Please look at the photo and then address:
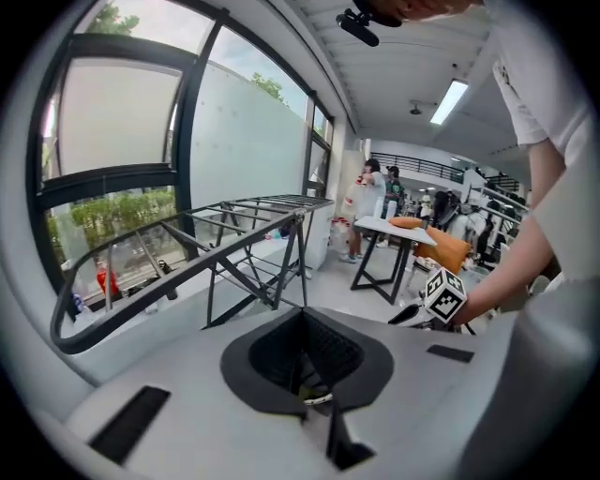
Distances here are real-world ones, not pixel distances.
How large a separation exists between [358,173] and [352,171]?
0.465 feet

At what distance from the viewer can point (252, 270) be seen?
3.596 ft

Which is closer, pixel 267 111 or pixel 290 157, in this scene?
pixel 267 111

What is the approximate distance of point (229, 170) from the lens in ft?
3.471

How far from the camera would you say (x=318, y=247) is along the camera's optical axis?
5.441 ft

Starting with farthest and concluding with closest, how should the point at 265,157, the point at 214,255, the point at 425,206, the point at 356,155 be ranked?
the point at 425,206, the point at 356,155, the point at 265,157, the point at 214,255

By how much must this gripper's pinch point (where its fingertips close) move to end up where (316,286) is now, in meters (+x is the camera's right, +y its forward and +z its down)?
(0.173, 1.370, 0.454)

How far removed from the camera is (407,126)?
7.279 feet

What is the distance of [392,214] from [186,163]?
1844mm

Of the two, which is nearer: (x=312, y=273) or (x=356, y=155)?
(x=312, y=273)

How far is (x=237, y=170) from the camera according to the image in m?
1.130

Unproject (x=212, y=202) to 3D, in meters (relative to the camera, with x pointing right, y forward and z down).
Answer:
(-0.704, 1.020, -0.296)

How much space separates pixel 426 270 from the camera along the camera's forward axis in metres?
1.107

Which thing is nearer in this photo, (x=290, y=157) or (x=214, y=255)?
(x=214, y=255)

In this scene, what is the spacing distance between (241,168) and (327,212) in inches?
38.94

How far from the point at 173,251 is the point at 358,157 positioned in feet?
9.989

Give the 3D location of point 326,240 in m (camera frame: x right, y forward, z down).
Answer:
(0.346, 1.791, 0.012)

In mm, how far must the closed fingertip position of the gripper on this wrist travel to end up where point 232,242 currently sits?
221

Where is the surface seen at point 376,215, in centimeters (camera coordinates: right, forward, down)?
(85.0, 144.7, -27.1)

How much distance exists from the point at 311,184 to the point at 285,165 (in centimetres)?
72.2

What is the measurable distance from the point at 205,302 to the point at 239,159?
45.82 inches

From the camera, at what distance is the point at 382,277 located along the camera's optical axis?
173.5 centimetres

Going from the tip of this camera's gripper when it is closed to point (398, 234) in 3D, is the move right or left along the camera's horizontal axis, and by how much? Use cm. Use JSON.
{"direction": "right", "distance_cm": 76.1}

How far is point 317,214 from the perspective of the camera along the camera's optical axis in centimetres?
154.9

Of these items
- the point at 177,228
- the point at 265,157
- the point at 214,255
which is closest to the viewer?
the point at 214,255

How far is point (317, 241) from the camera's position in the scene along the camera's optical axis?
1645 mm

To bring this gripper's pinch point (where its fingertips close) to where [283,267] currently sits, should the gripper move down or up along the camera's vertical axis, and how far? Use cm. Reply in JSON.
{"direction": "down", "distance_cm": 5.5}
